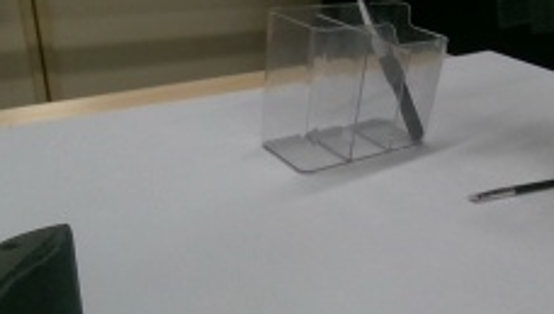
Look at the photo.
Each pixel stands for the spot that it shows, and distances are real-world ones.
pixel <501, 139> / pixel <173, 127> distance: 27.5 cm.
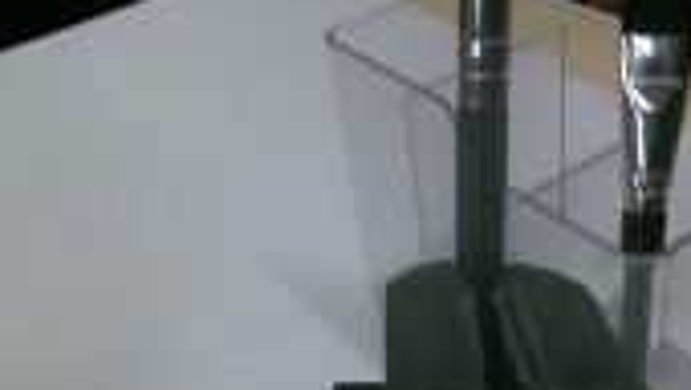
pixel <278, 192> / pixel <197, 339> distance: 9.1 cm.
